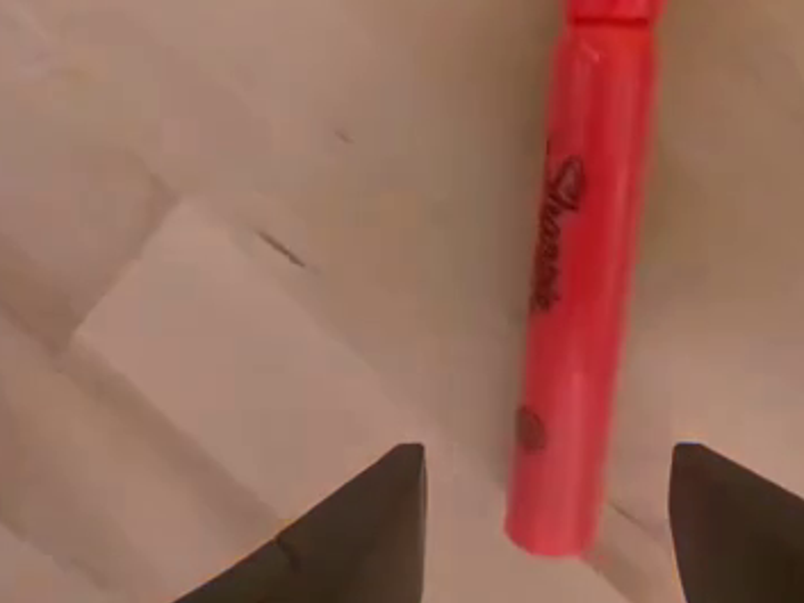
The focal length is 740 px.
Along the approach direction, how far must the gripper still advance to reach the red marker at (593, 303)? 2.4 cm
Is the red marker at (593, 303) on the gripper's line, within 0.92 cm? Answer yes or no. no
